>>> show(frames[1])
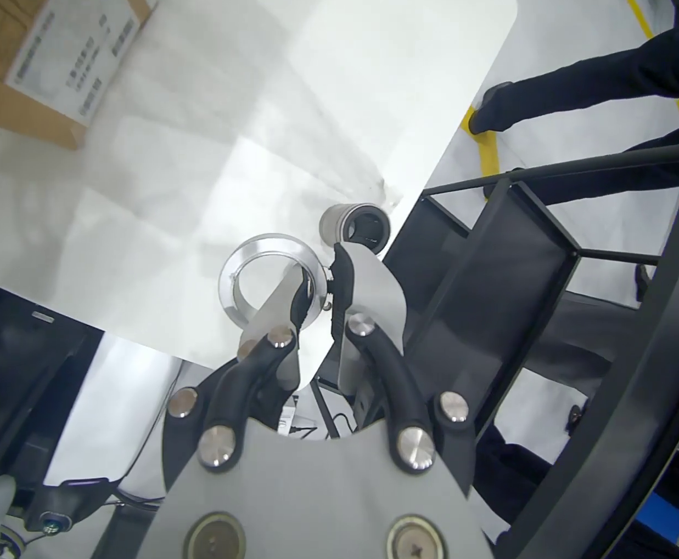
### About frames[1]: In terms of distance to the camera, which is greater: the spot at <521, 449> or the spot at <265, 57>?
The spot at <521, 449>.

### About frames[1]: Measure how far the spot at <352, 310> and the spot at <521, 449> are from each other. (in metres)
Roughly 1.410 m.

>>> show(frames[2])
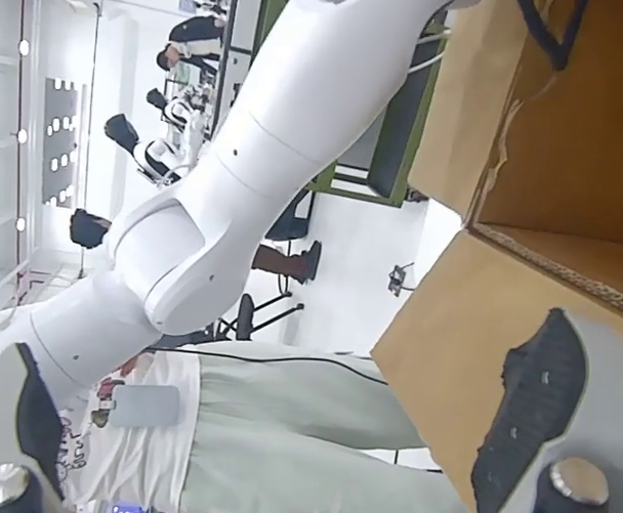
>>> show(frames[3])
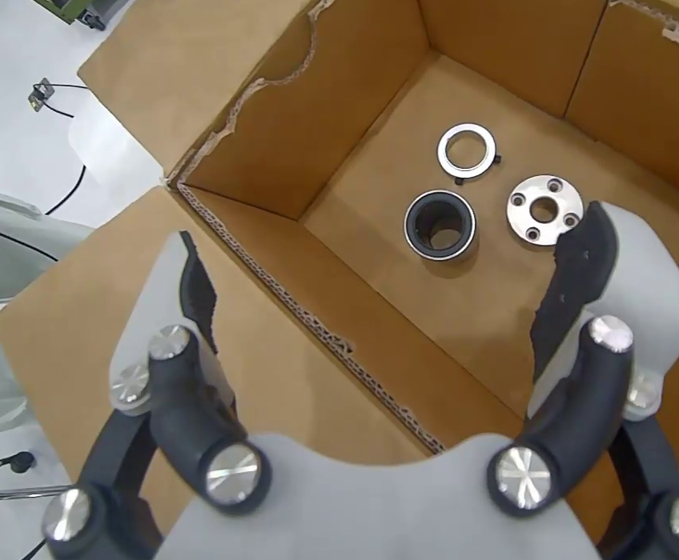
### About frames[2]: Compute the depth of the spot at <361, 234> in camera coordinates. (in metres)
I'd estimate 2.570 m.

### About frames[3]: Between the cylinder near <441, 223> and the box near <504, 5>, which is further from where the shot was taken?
The cylinder is the more distant one.

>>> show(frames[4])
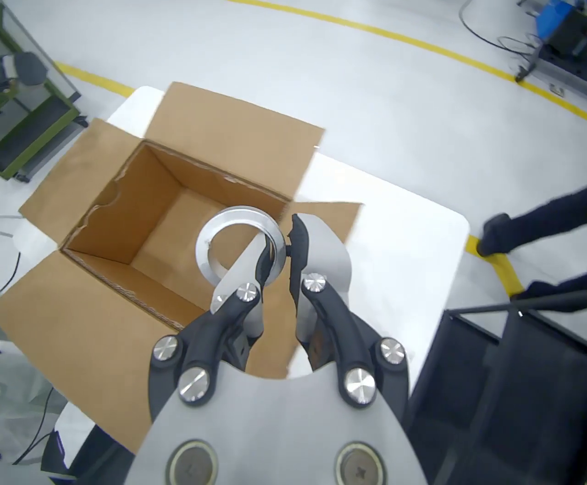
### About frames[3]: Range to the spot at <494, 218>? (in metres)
0.308 m or so.

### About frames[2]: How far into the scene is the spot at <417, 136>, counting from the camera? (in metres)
Roughly 1.881 m.

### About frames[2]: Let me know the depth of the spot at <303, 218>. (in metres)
Roughly 3.290 m from the viewpoint.

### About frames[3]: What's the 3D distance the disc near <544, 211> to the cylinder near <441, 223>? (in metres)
~0.085 m

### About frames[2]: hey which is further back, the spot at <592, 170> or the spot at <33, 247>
The spot at <33, 247> is deeper.

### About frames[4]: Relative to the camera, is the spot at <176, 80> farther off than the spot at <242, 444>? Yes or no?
Yes

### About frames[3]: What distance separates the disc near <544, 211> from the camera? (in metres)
0.284 m or so.

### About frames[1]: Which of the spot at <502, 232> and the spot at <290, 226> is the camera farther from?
The spot at <502, 232>.

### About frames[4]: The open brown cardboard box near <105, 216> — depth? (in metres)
It's 0.371 m away.

